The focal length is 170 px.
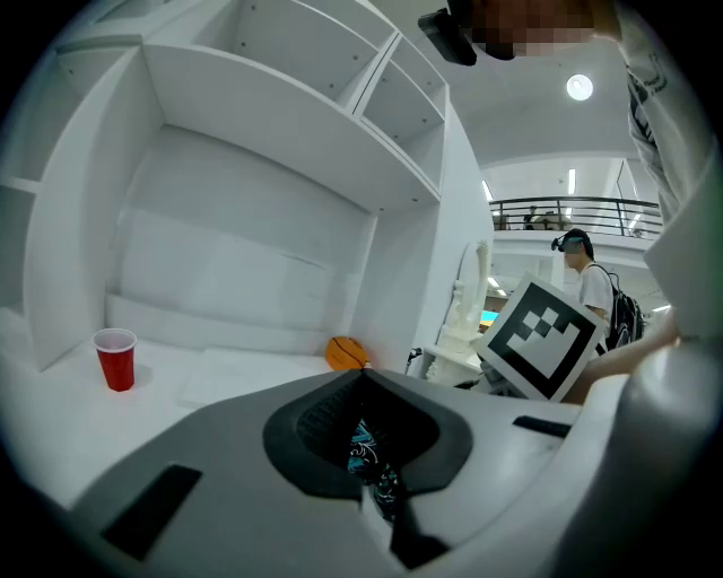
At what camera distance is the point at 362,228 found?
1.888 feet

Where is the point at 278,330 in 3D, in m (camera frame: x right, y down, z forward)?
(-0.226, 0.118, 0.433)

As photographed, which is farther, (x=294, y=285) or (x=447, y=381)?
(x=447, y=381)

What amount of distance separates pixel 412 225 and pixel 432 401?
0.475 meters

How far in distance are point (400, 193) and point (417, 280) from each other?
0.237m

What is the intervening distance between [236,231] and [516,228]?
16.397 ft

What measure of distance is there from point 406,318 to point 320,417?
38.3cm

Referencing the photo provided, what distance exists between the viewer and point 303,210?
1.472ft

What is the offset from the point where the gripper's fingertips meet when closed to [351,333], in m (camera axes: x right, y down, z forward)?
(-0.040, 0.108, 0.469)

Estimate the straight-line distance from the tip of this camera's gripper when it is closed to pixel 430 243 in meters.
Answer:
0.379

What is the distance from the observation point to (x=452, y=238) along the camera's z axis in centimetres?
98.9

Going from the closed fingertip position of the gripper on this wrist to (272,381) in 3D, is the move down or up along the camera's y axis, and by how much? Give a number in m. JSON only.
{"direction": "down", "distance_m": 0.145}

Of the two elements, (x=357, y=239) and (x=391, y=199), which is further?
(x=357, y=239)

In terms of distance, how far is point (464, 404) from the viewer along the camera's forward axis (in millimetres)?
59

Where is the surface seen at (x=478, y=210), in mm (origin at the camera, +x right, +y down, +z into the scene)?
(1064, -699, 1302)

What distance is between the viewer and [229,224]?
0.344 meters

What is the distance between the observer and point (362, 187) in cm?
44.0

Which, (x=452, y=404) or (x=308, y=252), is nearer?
(x=452, y=404)

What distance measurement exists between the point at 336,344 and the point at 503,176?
236.32 inches

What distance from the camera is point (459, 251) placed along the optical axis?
1.078 metres

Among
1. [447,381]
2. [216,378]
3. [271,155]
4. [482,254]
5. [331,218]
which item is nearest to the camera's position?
[216,378]

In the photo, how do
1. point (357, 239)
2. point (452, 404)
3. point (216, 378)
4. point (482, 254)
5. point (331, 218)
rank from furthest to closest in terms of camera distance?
point (482, 254) → point (357, 239) → point (331, 218) → point (216, 378) → point (452, 404)

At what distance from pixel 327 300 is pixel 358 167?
0.384 metres

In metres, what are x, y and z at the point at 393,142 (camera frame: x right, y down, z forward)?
(0.066, -0.294, 0.284)

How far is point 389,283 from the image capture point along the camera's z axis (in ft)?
1.622

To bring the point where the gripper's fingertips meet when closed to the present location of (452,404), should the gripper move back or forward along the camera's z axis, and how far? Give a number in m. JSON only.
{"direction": "back", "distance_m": 0.050}

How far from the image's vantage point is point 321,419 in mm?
68
